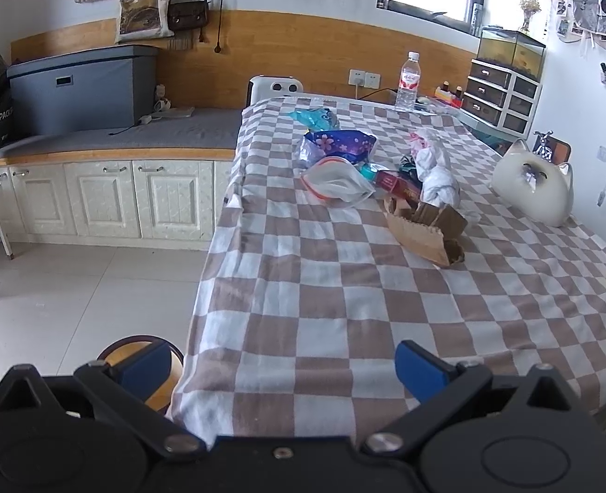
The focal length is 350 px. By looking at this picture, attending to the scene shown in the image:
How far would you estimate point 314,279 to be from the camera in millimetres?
306

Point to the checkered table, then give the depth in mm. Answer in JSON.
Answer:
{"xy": [372, 307], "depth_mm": 284}

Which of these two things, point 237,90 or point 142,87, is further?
point 237,90

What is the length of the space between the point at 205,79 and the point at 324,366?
173.6cm

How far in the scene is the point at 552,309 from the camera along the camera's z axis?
1.025ft

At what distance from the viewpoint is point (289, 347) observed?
24.1cm

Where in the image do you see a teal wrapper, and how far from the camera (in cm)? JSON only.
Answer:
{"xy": [316, 118], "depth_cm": 61.2}

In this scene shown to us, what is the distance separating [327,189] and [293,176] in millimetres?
80

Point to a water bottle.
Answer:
[409, 82]

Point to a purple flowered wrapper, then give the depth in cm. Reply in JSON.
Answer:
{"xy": [339, 145], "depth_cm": 51.6}

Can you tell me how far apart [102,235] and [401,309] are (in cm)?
153.5

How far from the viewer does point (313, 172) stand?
16.82 inches

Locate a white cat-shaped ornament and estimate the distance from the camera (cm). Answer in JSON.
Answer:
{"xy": [532, 191], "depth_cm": 50.4}

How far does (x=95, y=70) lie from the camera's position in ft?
3.823

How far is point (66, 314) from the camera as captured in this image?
109.8 cm

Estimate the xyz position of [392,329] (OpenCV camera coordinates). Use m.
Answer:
(0.073, 0.066, 0.268)

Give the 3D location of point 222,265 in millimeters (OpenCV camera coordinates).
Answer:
(-74, 17, 314)

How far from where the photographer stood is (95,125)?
1.304m

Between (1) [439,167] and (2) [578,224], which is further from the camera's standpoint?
(2) [578,224]

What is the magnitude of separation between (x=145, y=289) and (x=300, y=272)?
1.164 metres

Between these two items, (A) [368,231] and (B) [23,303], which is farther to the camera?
(B) [23,303]

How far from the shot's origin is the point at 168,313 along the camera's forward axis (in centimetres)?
120.0

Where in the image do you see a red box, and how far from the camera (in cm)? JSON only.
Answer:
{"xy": [397, 184], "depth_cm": 42.4}
